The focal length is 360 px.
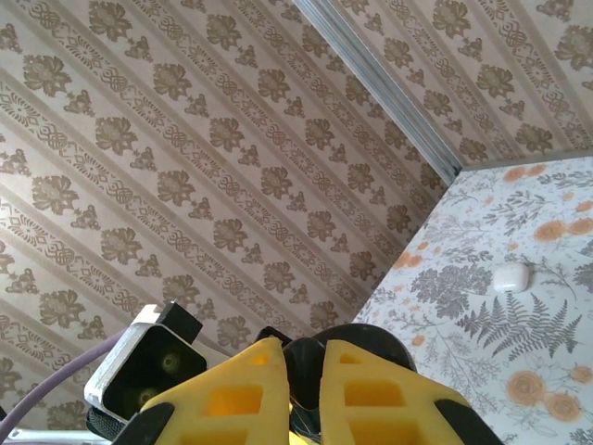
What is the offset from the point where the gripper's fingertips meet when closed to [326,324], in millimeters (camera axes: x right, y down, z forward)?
(59, 187, 698)

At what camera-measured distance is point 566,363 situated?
388 mm

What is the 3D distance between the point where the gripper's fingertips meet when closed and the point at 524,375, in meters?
0.43

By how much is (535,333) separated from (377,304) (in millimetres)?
301

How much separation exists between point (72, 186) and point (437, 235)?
67.6 cm

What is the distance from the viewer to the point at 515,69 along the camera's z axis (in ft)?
1.92

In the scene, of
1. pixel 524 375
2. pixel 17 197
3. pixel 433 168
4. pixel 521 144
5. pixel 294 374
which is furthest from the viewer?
pixel 433 168

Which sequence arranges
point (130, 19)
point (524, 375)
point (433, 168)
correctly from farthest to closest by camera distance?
point (433, 168)
point (130, 19)
point (524, 375)

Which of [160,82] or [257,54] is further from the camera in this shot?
[257,54]

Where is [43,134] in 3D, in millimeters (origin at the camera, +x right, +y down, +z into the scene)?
(-427, -145, 596)

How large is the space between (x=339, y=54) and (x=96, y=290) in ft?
2.20

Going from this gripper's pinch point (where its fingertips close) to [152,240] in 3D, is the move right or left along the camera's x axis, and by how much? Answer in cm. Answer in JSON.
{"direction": "left", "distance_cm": 27.1}

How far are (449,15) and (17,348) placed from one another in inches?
35.49

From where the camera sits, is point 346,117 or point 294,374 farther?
point 346,117

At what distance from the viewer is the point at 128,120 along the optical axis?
64.0cm

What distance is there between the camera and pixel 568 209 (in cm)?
52.5

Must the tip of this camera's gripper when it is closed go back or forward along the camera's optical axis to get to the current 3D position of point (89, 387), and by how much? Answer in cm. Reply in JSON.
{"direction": "forward", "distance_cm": 6.8}

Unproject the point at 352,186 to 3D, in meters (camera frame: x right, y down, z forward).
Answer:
(0.118, -0.078, 0.803)

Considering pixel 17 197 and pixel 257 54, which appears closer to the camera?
pixel 17 197

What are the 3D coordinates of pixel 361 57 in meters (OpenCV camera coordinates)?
(0.134, -0.353, 0.770)

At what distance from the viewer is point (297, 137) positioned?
0.75 m

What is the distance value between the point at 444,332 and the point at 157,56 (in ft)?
2.22

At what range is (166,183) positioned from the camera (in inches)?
26.26

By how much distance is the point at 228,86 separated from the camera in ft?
2.29

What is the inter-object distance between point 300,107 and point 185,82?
230mm

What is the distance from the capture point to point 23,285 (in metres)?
0.59

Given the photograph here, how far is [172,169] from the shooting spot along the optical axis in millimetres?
670
